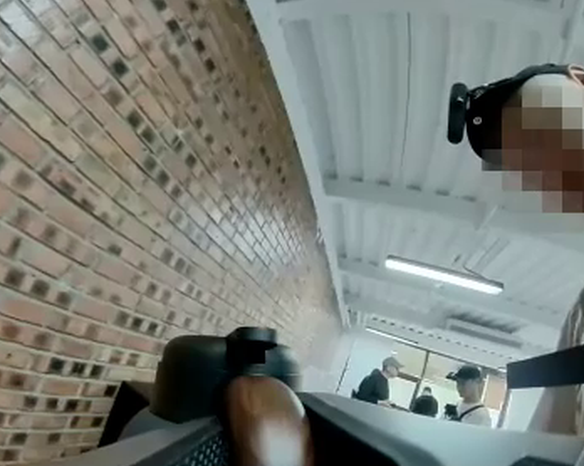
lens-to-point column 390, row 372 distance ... 2.96 m
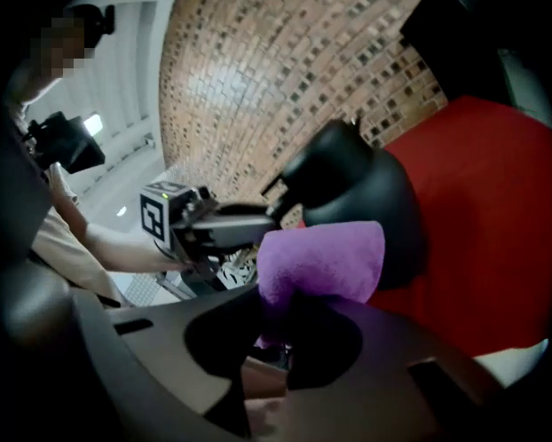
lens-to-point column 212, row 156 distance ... 1.19 m
